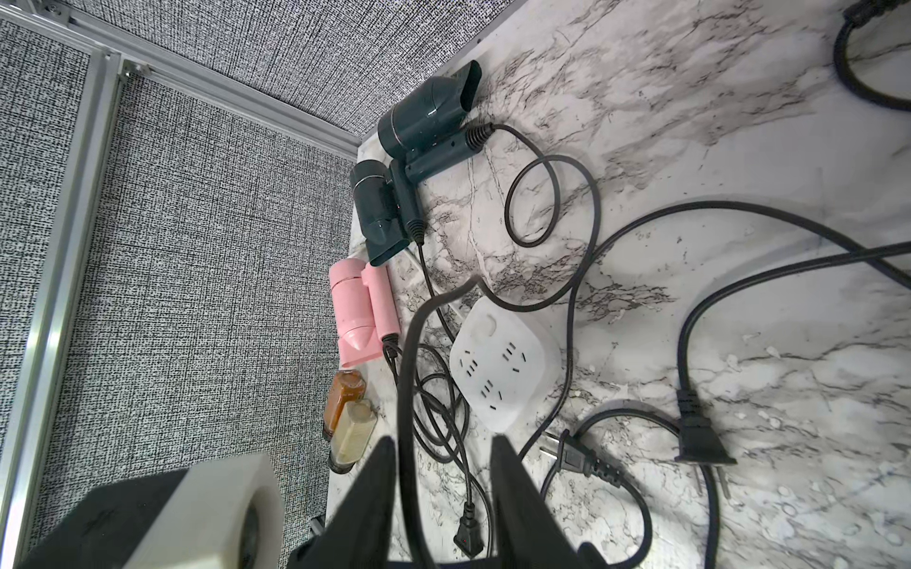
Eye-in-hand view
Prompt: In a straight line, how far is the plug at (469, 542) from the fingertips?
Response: About 11.5 inches from the plug at (469, 542).

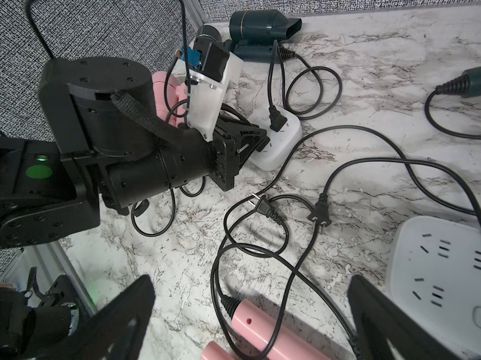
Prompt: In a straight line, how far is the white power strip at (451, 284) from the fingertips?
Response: About 8.3 inches from the white power strip at (451, 284).

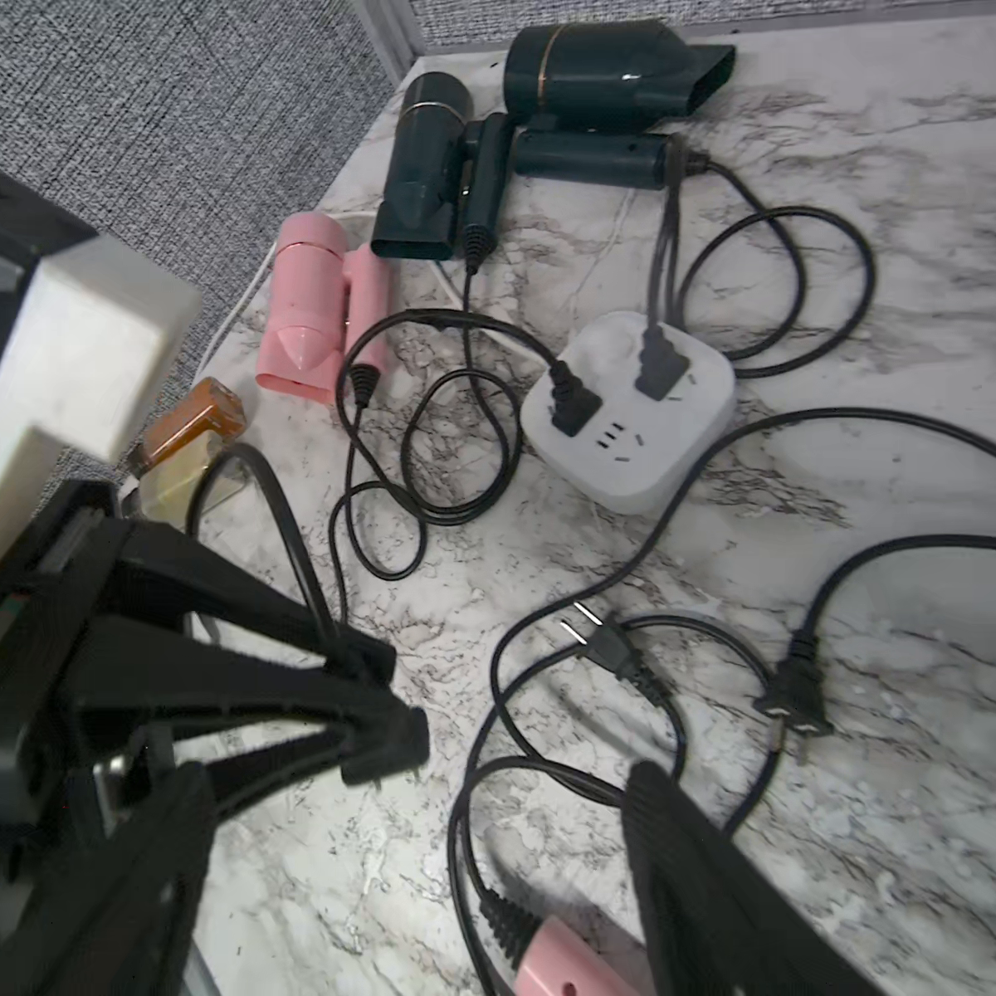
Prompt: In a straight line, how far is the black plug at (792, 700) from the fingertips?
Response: About 8.6 inches from the black plug at (792, 700).

